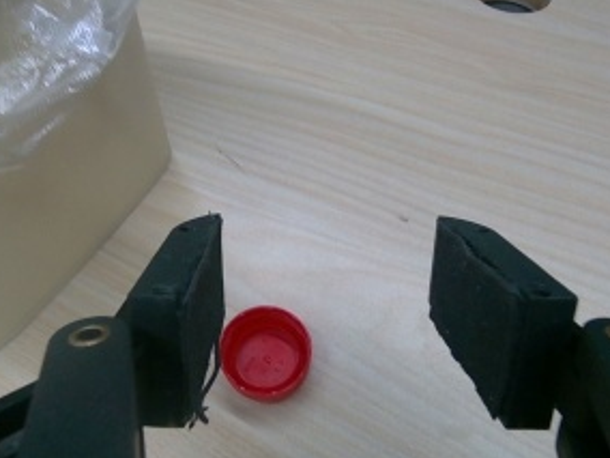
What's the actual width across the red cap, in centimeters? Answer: 3.1
